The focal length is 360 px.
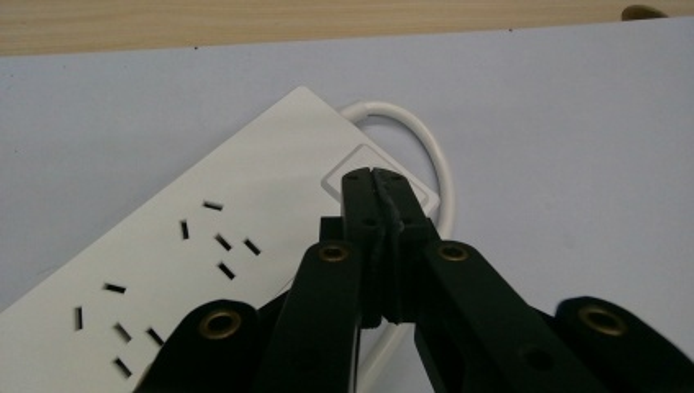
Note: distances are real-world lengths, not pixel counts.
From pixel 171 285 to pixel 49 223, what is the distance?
0.246 ft

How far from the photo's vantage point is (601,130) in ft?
0.685

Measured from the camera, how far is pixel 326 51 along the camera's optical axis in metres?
0.211

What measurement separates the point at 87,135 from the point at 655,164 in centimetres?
30.6

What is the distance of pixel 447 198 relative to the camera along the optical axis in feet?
0.566

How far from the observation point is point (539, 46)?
0.761ft

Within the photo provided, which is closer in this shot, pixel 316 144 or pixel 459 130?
pixel 316 144

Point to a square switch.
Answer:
[360, 164]

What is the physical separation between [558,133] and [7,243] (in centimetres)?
27.8

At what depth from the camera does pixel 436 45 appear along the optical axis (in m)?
0.223

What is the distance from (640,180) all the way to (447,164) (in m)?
0.114

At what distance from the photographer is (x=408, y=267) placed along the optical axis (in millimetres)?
83

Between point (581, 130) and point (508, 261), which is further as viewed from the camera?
point (581, 130)

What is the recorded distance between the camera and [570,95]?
0.217 m

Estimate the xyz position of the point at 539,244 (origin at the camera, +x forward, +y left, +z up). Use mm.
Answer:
(174, -95, -24)

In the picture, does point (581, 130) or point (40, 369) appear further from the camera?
point (581, 130)

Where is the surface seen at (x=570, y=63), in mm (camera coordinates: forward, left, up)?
(229, -145, 87)

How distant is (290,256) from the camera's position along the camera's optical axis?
136mm

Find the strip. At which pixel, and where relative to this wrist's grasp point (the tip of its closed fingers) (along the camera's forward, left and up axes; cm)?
(164, 252), offset (1.8, 7.7, -1.3)
